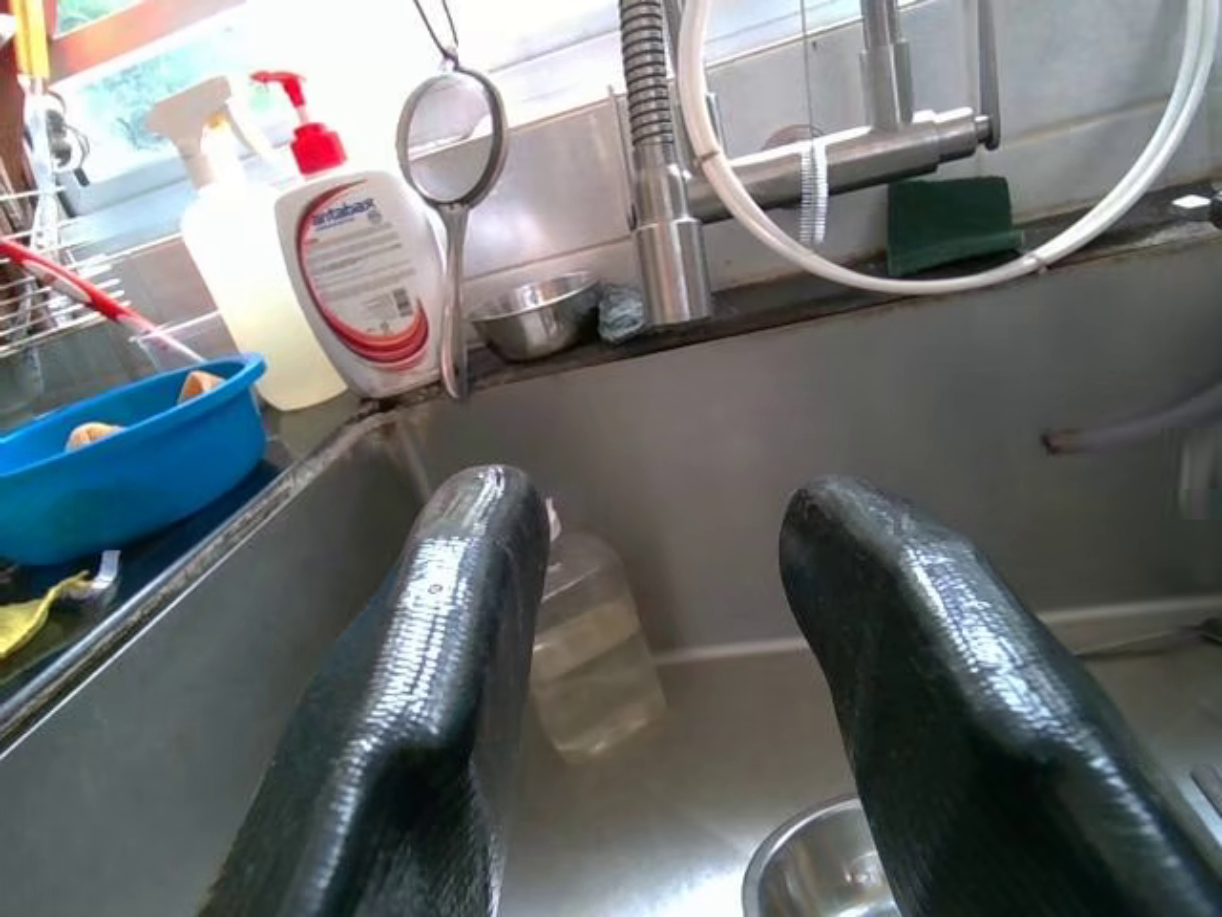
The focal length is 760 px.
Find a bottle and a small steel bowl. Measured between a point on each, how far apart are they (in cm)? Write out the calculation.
Bottle: at (231, 239), depth ≈ 45.5 cm
Small steel bowl: at (548, 316), depth ≈ 42.8 cm
Gap in the image plane ≈ 20.1 cm
Depth gap = 45.5 - 42.8 = 2.7 cm
Total distance = √(gap in the image plane² + depth gap²) = √(20.1² + 2.7²) = 20.3 cm
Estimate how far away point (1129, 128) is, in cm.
38.8
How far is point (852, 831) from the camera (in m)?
0.335
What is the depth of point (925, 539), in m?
0.072
